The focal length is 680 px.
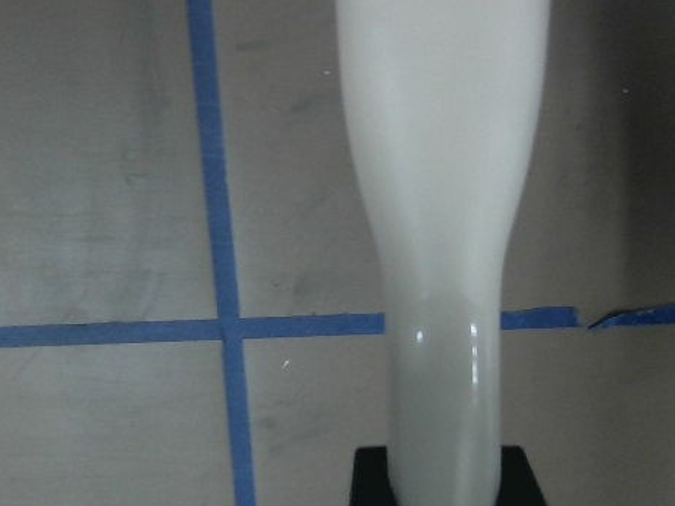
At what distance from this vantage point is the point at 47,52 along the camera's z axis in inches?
10.95

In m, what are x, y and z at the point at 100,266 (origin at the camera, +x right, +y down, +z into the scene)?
(-0.102, 0.006, 0.302)

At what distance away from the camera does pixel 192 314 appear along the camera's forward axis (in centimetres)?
30.6

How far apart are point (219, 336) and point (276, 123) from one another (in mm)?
98

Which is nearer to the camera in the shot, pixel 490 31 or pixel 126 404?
pixel 490 31

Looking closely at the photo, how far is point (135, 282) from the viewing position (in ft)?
0.995

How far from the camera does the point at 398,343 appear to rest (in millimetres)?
129

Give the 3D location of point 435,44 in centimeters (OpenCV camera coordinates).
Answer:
(1.6, -3.5, 11.1)

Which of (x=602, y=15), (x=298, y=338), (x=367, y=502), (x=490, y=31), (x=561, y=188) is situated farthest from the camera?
(x=298, y=338)

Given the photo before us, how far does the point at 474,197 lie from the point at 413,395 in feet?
0.129

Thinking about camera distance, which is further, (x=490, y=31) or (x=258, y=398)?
(x=258, y=398)

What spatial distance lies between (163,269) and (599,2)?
8.29 inches

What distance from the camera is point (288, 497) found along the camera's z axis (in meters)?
0.329

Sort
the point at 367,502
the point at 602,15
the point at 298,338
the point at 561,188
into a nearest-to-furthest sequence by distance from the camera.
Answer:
the point at 367,502
the point at 602,15
the point at 561,188
the point at 298,338

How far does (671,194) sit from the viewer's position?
10.78 inches

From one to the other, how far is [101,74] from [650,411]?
0.917 ft

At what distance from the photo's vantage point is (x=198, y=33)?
272mm

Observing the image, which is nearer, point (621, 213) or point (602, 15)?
point (602, 15)

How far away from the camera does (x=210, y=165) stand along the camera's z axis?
0.286 metres

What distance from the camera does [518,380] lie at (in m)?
0.303

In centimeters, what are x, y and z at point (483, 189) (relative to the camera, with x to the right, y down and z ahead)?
(2.6, -1.1, 12.0)

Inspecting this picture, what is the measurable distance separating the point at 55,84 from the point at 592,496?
0.986 feet

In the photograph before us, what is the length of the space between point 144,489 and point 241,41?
0.696 ft
